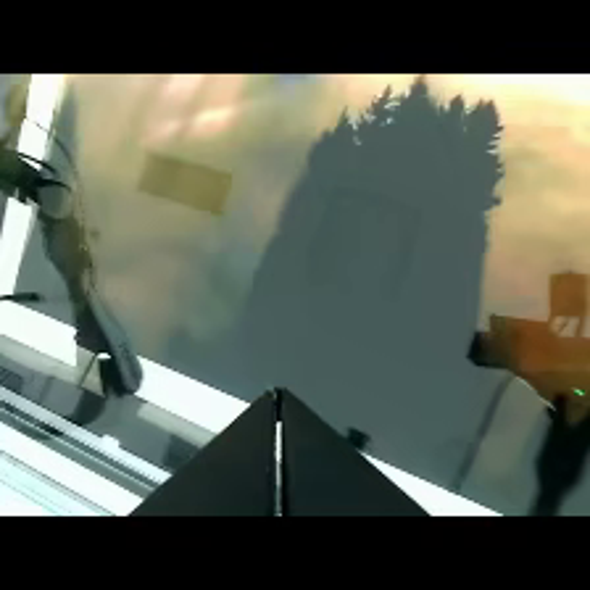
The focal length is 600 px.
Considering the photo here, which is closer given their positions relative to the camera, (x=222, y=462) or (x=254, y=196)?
(x=222, y=462)

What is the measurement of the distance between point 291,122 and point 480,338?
19.1cm

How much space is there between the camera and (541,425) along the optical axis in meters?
0.360

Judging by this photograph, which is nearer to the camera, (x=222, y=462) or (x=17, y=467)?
(x=222, y=462)

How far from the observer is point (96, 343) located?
0.497 m

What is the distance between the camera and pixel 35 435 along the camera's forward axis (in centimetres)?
53.3

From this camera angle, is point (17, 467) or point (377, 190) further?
point (17, 467)

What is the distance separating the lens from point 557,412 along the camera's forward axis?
35.6 centimetres

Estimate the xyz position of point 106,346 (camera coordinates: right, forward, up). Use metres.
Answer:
(-0.122, 0.492, -0.015)

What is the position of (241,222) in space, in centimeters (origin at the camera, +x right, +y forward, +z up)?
(-1.1, 43.4, 7.5)

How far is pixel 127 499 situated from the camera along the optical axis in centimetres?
49.5

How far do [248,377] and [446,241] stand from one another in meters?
0.166

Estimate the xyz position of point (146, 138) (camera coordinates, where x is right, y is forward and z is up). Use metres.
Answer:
(-0.084, 0.462, 0.145)

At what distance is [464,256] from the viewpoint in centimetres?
37.2

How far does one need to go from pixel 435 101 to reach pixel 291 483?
1.034 ft

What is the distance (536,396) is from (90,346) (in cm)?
33.5

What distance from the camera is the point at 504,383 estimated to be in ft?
1.204

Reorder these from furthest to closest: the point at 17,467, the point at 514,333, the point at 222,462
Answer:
the point at 17,467 → the point at 514,333 → the point at 222,462

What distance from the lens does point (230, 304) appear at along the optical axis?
1.451 feet

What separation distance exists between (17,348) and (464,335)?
14.82 inches

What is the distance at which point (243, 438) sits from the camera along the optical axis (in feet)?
0.433

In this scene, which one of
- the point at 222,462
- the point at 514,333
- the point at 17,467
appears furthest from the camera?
the point at 17,467

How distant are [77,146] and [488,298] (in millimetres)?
336
